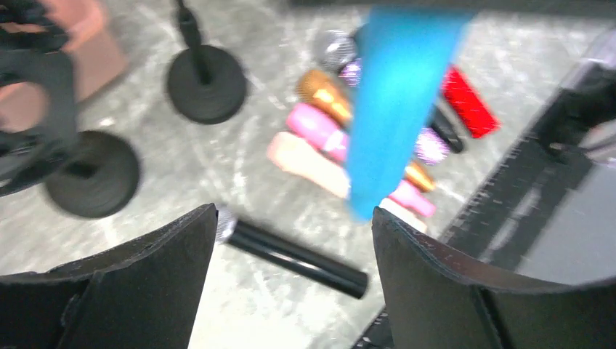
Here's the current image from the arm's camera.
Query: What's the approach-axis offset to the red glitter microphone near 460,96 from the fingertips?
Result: 30.4 cm.
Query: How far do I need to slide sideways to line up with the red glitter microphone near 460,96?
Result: Right 23.0 cm.
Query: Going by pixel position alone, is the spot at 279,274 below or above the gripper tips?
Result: Below.
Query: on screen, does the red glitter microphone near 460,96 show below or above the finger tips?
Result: Above.
